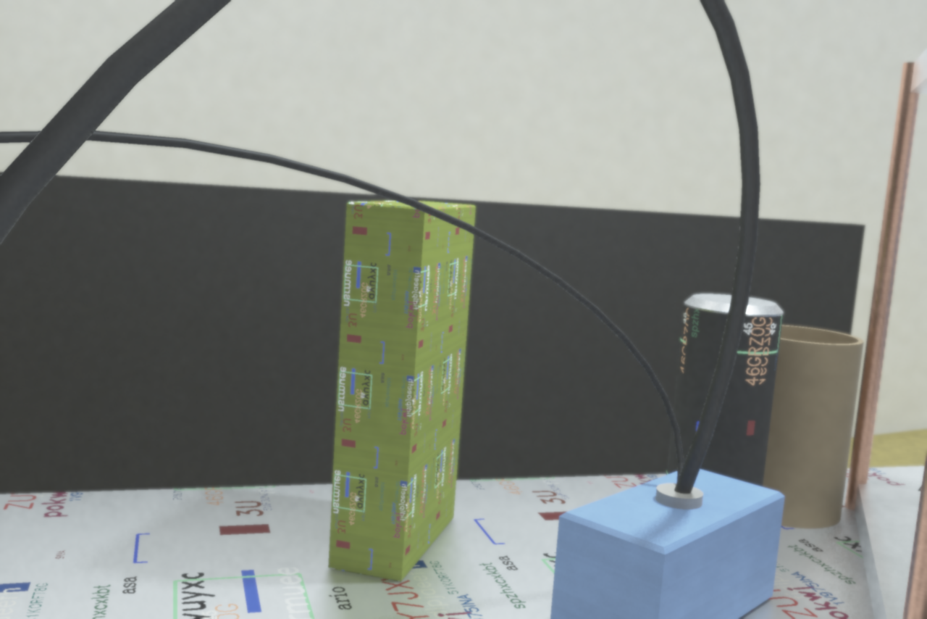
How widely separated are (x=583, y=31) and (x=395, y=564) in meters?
2.959

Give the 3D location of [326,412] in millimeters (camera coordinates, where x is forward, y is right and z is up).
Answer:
(935, -135, -102)

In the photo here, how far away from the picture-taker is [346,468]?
1.463 feet

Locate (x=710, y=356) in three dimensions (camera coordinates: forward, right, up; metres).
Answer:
(0.505, 0.132, -0.025)

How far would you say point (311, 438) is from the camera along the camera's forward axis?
93.4 cm

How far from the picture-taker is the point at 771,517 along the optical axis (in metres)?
0.440

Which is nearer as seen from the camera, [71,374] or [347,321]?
[347,321]

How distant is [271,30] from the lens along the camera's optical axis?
2660 millimetres

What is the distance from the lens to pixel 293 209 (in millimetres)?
895

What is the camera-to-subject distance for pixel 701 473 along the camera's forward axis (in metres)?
0.467

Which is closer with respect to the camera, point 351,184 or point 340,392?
point 351,184

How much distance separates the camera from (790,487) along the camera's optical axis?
21.80 inches

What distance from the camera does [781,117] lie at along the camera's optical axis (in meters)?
3.695

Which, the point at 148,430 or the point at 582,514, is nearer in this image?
the point at 582,514

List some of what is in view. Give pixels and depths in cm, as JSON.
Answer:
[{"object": "box", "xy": [398, 384], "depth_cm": 43.4}]

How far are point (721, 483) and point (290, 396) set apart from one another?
552 millimetres

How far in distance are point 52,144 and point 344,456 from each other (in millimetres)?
283

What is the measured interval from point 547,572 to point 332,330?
1.635 ft
